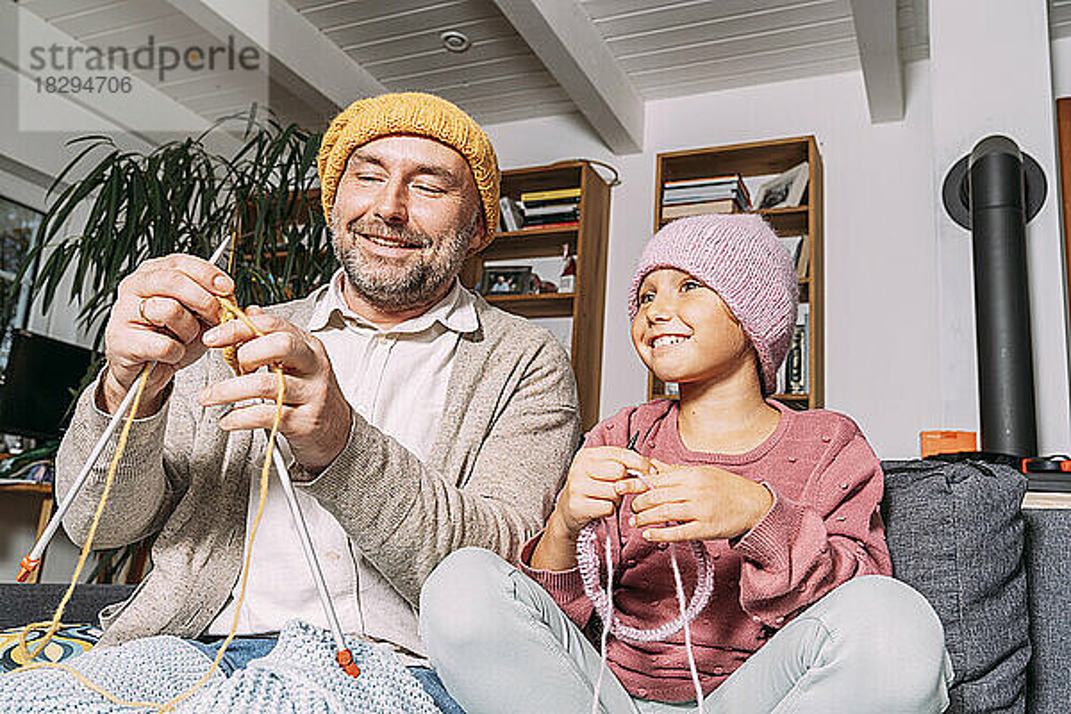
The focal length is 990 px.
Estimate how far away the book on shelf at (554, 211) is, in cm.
417.6
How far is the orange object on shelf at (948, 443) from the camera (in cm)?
225.4
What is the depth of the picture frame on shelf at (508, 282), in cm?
421.9
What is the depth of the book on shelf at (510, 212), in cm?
423.0
